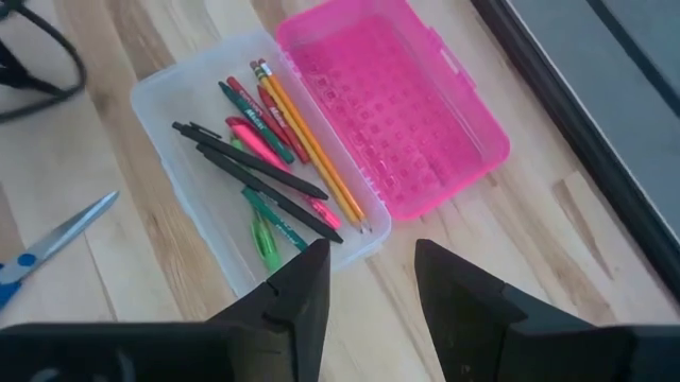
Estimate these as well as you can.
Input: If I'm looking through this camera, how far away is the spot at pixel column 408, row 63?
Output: Looks like 35.2 cm.
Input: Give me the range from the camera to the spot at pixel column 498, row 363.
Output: Approximately 6.2 cm.
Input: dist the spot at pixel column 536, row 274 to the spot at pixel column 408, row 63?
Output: They're about 23.8 cm apart.
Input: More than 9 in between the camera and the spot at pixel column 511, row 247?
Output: yes
